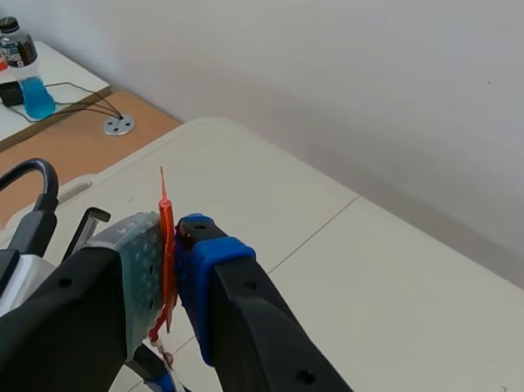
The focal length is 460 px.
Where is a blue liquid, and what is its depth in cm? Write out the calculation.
Location: (38, 100)
Edge pixels: (26, 78), (45, 116)
Size in the image = sqrt((45 - 26)^2 + (116 - 78)^2) = 42 px
True size ≈ 9.2 cm
Depth = focal length * true size / size in the image = 460 * 9.2 / 42 = 100.8 cm
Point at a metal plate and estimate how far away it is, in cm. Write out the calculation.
Location: (116, 128)
Edge pixels: (103, 125), (134, 125)
Size in the image = 134 - 103 = 31 px
True size ≈ 7.2 cm
Depth = focal length * true size / size in the image = 460 * 7.2 / 31 = 106.8 cm
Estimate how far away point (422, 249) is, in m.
0.511
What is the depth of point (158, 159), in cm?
63.4
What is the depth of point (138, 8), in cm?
93.4
